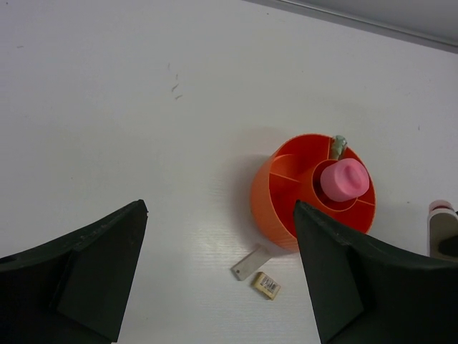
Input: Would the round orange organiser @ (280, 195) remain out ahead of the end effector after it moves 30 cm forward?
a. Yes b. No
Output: b.
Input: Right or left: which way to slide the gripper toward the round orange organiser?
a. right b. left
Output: a.
